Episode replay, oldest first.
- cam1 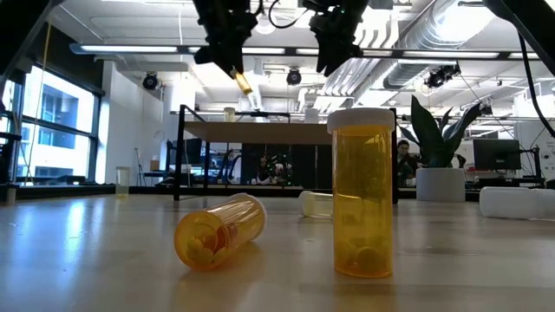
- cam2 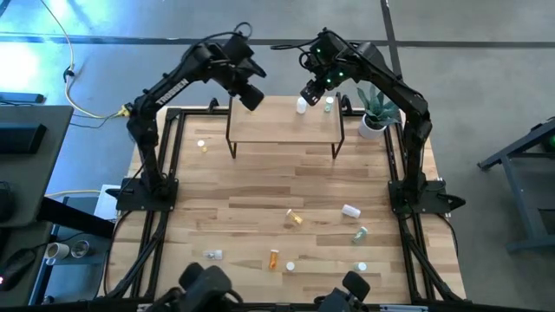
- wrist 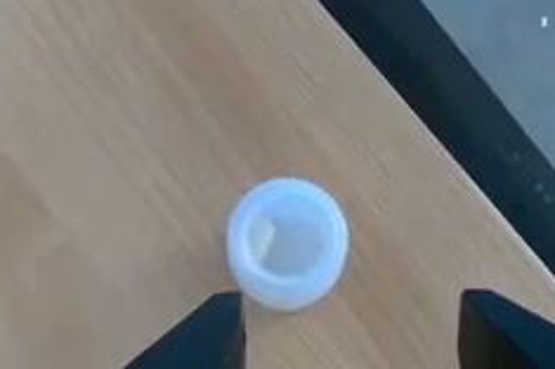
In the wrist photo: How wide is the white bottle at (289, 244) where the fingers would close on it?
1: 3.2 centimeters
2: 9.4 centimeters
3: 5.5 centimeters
1: 3.2 centimeters
